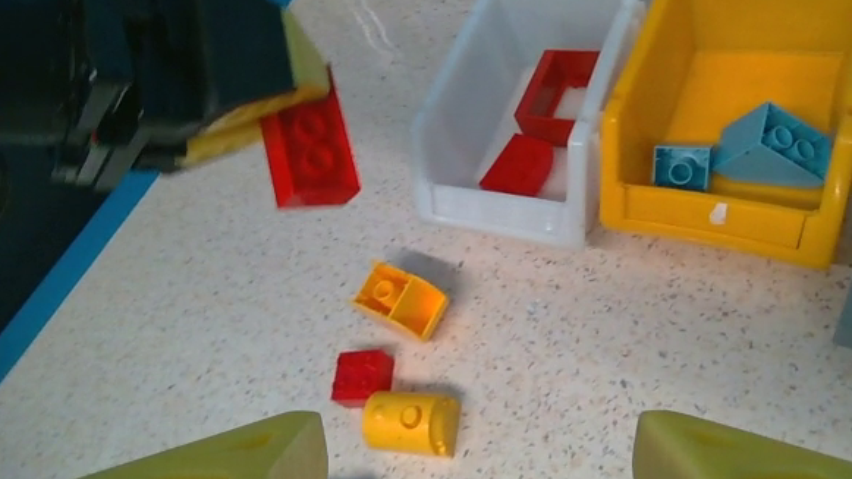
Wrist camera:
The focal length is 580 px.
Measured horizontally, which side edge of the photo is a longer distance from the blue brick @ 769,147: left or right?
left

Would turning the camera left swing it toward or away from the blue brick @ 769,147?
away from

